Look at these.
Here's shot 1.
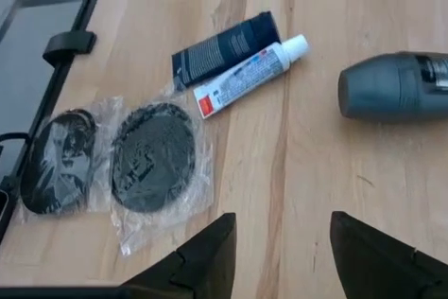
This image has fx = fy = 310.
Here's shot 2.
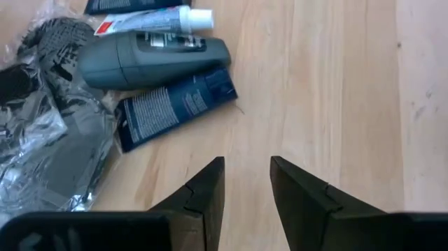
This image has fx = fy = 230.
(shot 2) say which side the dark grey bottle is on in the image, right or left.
Left.
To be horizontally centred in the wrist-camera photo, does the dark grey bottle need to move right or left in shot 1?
Left.
